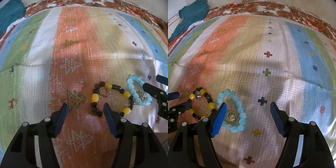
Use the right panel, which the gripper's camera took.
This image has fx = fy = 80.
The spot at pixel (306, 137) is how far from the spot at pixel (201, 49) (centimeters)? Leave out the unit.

32.0

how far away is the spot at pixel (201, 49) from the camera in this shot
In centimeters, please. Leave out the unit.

20.9

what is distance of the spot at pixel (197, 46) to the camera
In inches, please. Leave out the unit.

8.6

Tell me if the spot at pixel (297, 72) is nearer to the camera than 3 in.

no

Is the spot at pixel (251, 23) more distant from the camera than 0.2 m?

yes

